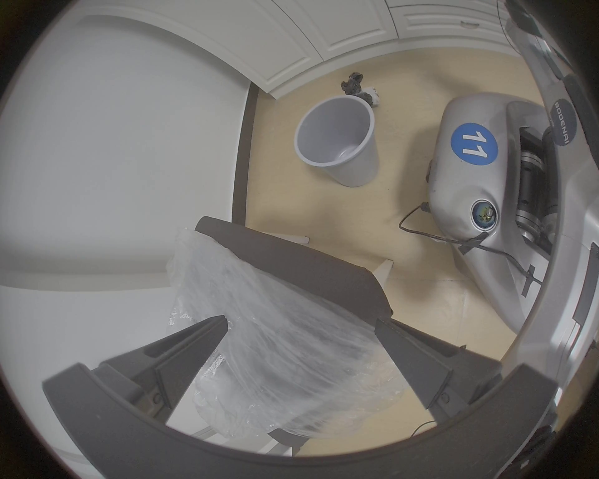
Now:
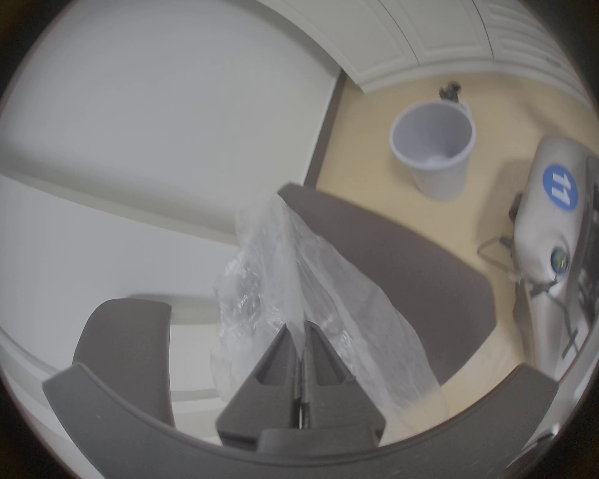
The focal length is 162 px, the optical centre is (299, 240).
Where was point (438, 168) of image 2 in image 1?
[341, 163]
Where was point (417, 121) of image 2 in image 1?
[320, 120]
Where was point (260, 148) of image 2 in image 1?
[182, 179]
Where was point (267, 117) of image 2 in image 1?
[183, 146]
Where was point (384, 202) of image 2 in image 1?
[310, 201]
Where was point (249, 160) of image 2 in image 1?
[173, 194]
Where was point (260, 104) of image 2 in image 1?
[173, 135]
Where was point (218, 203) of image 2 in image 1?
[154, 245]
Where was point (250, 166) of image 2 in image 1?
[175, 200]
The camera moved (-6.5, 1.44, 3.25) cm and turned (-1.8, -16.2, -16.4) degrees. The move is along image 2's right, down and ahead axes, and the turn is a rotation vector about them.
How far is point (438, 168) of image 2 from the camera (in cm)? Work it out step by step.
In image 1: (341, 163)
Lens distortion: too large to triangulate
Estimated depth ≈ 26.7 cm
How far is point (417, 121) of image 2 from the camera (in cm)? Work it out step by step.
In image 1: (320, 120)
Lens distortion: too large to triangulate
Estimated depth ≈ 34.0 cm
